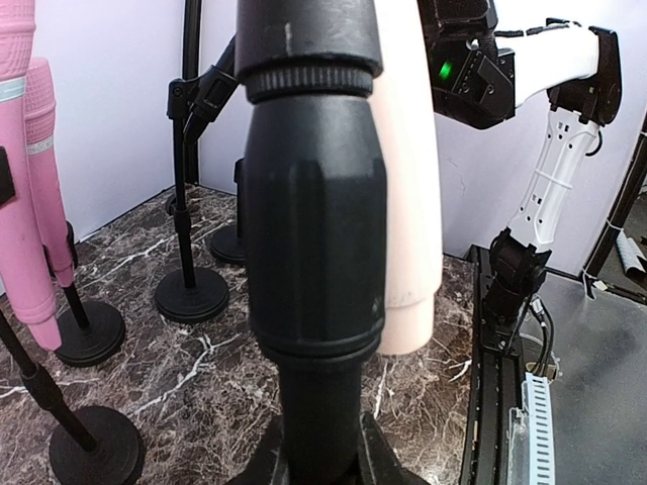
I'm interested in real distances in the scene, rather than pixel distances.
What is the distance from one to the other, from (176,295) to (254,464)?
17.19 inches

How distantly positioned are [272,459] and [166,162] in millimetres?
847

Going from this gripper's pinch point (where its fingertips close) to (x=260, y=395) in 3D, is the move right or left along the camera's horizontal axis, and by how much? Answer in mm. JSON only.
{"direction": "left", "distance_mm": 65}

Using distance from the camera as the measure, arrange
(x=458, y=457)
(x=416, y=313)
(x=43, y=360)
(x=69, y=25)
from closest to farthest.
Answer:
1. (x=416, y=313)
2. (x=458, y=457)
3. (x=43, y=360)
4. (x=69, y=25)

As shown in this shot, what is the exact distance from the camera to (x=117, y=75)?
1.828 feet

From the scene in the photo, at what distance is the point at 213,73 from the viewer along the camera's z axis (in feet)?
1.051

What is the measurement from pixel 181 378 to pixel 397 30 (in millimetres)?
406

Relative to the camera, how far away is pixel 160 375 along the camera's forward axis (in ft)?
1.206

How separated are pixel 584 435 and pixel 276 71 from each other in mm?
533

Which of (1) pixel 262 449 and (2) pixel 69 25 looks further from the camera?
(2) pixel 69 25

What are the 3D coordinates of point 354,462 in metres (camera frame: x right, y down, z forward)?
(0.009, 0.051, 0.069)

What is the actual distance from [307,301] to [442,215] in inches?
28.20

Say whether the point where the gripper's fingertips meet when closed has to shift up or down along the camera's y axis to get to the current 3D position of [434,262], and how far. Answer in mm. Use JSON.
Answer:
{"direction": "up", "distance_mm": 49}

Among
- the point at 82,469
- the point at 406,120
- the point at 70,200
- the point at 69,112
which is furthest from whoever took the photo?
the point at 70,200

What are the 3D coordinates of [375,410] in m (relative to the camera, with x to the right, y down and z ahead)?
(0.069, 0.191, 0.363)

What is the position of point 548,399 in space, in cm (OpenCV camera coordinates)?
(32.1, 21.5, 37.0)

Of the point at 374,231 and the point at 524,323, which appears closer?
the point at 374,231

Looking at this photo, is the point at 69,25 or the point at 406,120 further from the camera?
the point at 69,25

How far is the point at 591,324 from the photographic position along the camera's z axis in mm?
502

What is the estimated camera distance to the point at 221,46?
27.63 inches

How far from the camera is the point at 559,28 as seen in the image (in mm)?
248

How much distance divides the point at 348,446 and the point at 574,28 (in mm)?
426

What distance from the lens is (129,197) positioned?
708 millimetres

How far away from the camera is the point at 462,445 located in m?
0.324

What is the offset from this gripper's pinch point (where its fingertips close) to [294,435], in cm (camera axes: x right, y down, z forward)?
(-0.7, -1.5, -2.9)

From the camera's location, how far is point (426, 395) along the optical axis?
15.14 inches

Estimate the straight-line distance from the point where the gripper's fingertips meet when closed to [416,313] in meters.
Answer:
0.043
